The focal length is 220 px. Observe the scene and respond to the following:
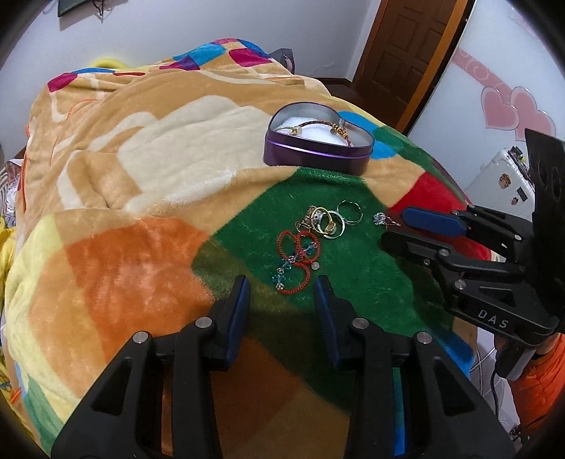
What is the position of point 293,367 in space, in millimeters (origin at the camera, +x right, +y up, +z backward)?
(5, -69, -91)

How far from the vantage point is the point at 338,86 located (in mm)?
1777

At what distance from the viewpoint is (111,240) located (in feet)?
0.349

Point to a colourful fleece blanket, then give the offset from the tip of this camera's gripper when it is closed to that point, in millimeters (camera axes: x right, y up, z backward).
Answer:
[141,159], offset (-136, 100, -40)

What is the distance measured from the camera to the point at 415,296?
0.415 ft

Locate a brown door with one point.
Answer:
(406, 53)

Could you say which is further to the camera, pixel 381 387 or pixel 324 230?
pixel 324 230

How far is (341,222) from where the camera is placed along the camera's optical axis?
0.157 metres

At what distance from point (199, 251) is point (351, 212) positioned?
0.115 meters

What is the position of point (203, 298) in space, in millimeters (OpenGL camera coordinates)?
(-39, -36, -100)

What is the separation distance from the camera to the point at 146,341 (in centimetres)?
6.1

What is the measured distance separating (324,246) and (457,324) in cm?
12.7

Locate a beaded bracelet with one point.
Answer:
(340,132)

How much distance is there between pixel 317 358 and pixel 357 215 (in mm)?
110

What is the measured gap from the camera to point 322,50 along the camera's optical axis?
1366 millimetres

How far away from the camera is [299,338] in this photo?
10.3 cm

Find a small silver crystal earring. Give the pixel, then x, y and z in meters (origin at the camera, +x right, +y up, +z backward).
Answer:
[383,220], at (0.083, 0.006, -0.165)

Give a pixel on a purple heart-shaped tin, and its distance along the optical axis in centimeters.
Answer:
[318, 155], 16.8 centimeters

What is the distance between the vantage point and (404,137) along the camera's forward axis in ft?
0.961

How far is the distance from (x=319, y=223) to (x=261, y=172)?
6.0 cm

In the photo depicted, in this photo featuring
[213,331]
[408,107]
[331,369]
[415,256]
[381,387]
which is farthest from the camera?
[408,107]

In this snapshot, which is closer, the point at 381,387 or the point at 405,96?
the point at 381,387
